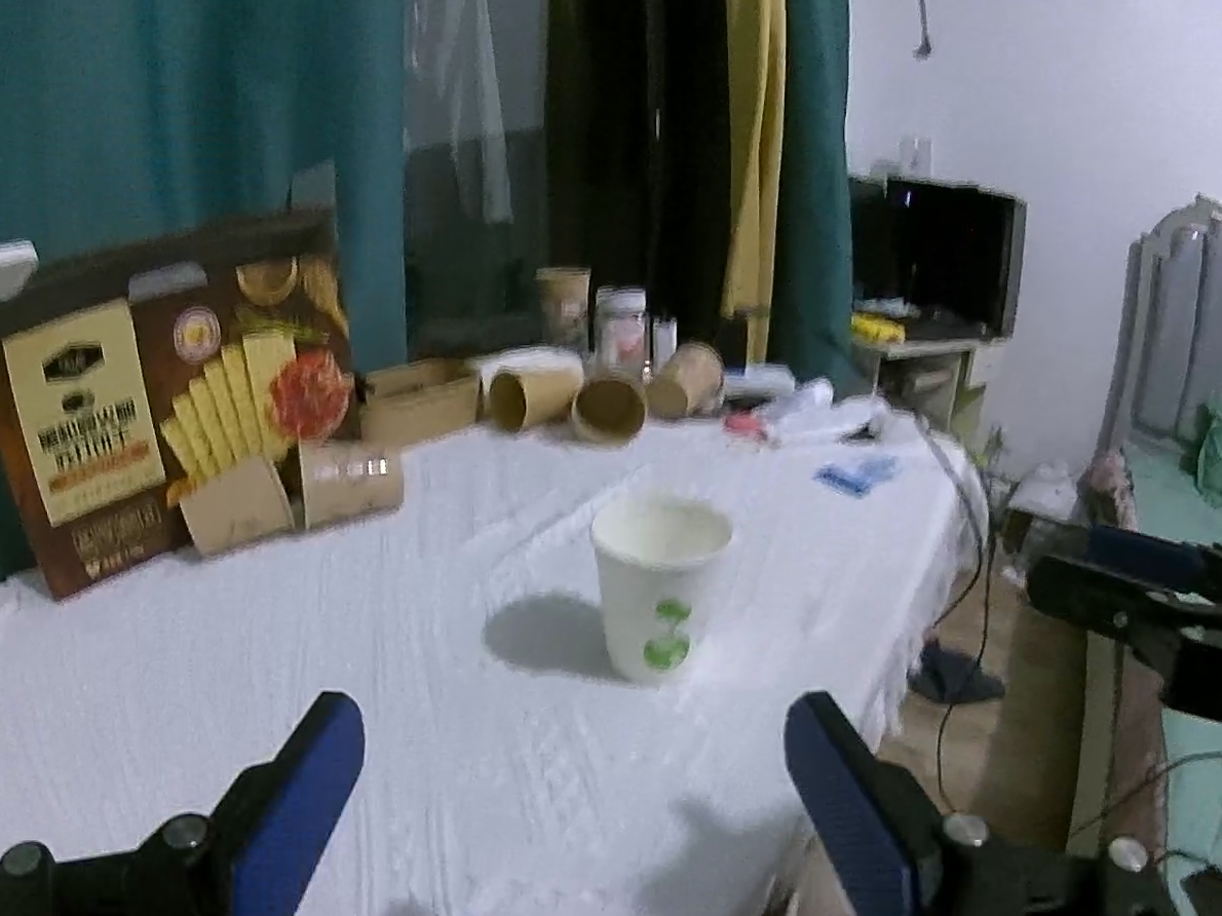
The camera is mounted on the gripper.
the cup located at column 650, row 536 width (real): 57 mm.
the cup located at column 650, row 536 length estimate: 101 mm.
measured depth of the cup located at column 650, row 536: 343 mm.
